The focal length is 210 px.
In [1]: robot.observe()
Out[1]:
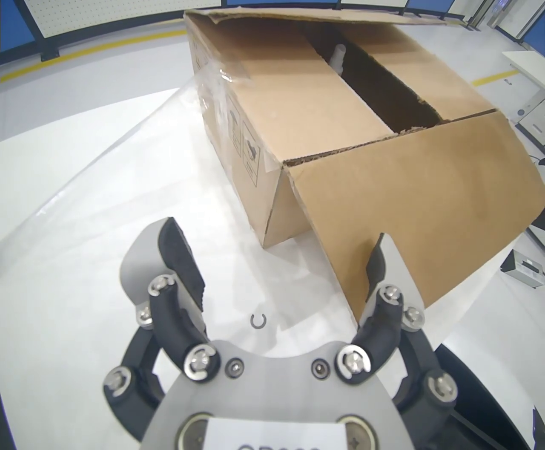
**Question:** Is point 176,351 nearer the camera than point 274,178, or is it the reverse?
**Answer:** Point 176,351, I think.

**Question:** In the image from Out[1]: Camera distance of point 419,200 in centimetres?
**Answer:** Depth: 14.3 centimetres.

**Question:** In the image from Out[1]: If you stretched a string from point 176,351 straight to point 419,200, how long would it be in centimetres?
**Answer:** I get 16.6 centimetres.

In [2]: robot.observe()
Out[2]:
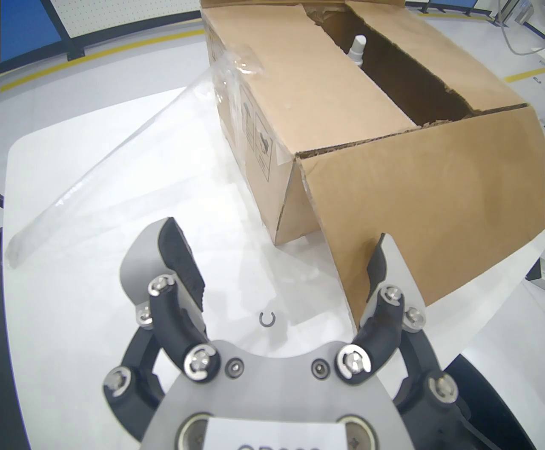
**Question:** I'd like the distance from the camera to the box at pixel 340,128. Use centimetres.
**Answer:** 13.8 centimetres or so.

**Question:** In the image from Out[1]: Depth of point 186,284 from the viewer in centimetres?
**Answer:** Maybe 9.4 centimetres.

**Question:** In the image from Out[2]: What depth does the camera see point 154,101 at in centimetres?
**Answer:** Somewhere near 36.2 centimetres.

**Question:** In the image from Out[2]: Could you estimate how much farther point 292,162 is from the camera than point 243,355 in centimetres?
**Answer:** by 6.7 centimetres

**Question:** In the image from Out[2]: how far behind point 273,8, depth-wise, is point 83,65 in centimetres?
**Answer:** The gap is 117.2 centimetres.

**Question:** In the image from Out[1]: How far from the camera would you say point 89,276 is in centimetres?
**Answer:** It's 22.9 centimetres away.

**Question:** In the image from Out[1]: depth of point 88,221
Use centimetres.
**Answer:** Around 25.6 centimetres.

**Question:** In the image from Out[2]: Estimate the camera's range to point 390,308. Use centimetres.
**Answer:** 7.6 centimetres from the camera.

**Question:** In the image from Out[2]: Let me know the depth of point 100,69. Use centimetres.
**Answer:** It's roughly 136.4 centimetres from the lens.

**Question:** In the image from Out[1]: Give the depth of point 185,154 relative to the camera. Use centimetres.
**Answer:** 32.2 centimetres, roughly.

